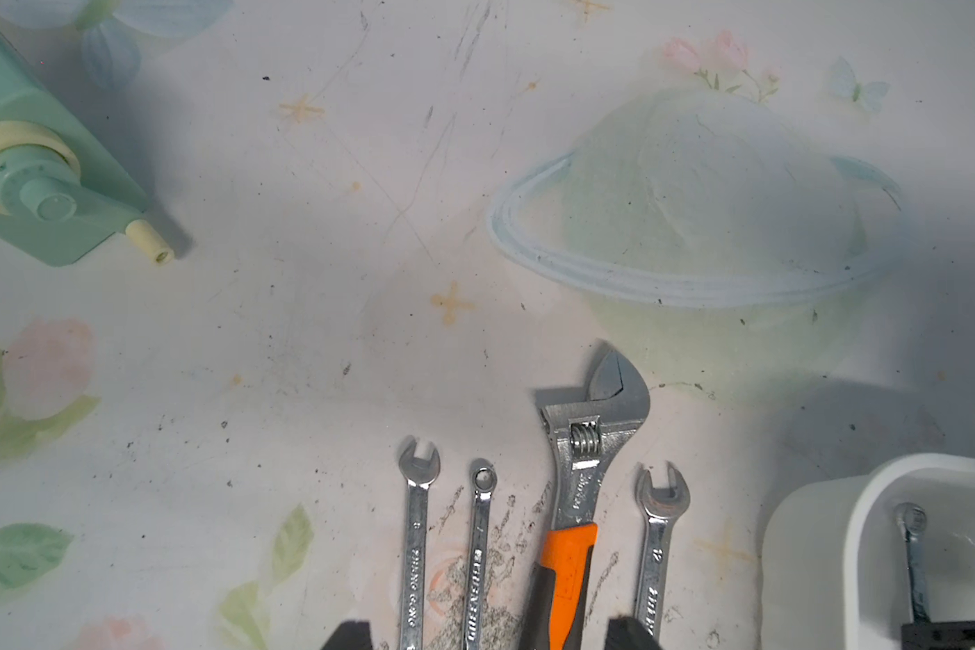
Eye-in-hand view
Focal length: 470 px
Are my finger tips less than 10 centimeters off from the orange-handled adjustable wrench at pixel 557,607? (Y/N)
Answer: N
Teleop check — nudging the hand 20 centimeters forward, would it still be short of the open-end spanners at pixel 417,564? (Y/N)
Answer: N
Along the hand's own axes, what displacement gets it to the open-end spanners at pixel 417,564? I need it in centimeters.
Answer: The TCP reaches the open-end spanners at pixel 417,564 after a tool-frame translation of 3 centimeters left, 9 centimeters down and 9 centimeters forward.
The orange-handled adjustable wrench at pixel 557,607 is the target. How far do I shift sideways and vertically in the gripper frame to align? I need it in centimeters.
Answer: It's 3 centimeters right and 10 centimeters down in the gripper's frame.
